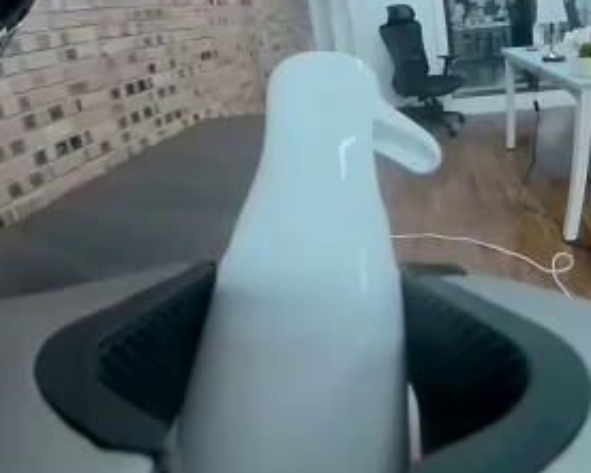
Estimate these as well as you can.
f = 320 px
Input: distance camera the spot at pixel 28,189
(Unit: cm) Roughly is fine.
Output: ~88 centimetres.
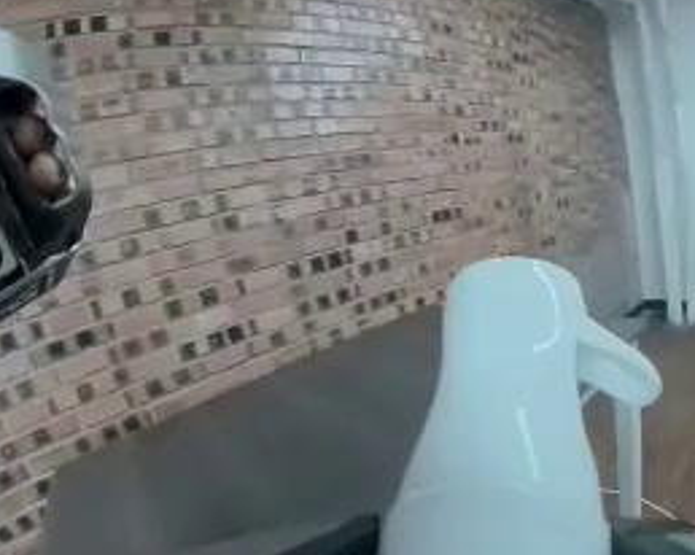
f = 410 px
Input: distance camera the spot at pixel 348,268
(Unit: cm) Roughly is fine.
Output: ~140 centimetres.
